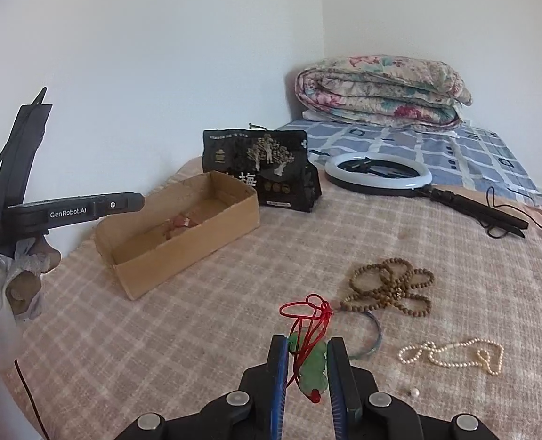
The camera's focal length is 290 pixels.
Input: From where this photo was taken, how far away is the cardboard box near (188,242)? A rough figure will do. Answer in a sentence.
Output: I'd estimate 40 centimeters.
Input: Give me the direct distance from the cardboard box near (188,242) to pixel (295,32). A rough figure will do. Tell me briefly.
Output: 125 centimeters or so.
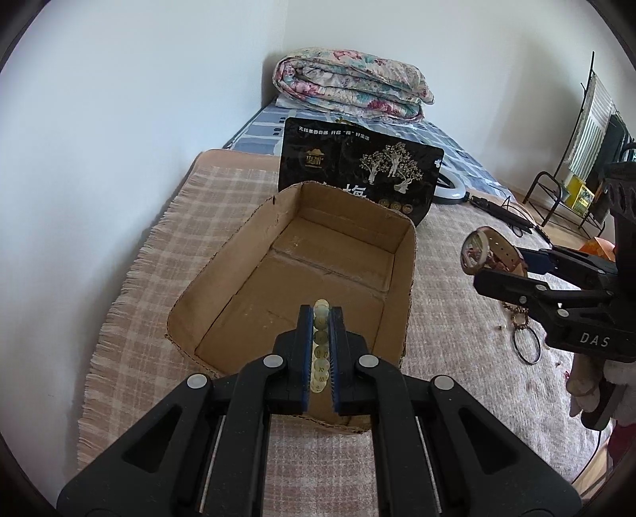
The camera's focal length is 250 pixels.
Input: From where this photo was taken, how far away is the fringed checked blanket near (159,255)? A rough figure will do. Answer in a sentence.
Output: I'd estimate 27 centimeters.
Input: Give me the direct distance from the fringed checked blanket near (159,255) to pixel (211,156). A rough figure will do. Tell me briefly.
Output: 27 centimeters or so.
